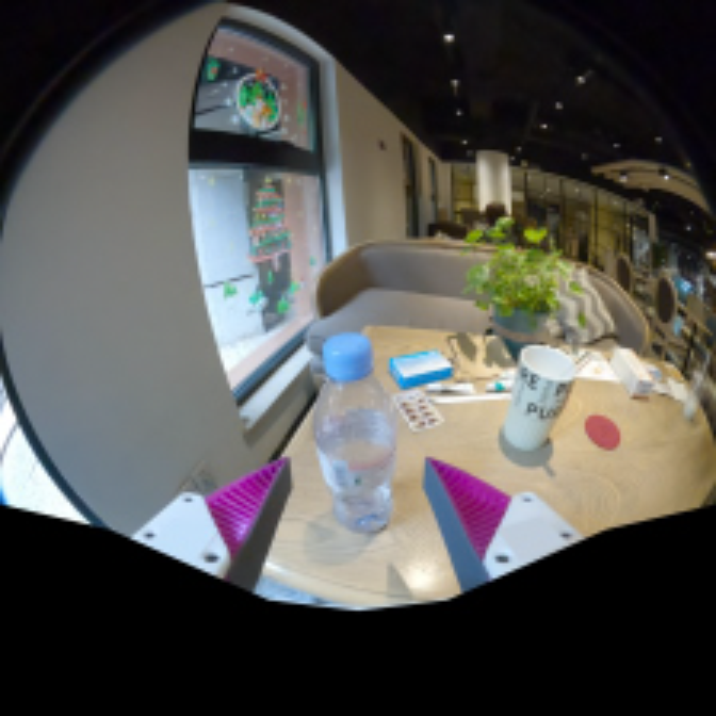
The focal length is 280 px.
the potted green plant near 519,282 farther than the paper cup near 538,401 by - 19.1 cm
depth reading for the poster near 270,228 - 122.6 cm
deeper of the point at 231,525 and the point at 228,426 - The point at 228,426
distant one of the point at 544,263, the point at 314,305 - The point at 314,305
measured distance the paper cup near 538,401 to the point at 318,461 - 30.1 cm
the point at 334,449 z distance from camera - 18.8 cm
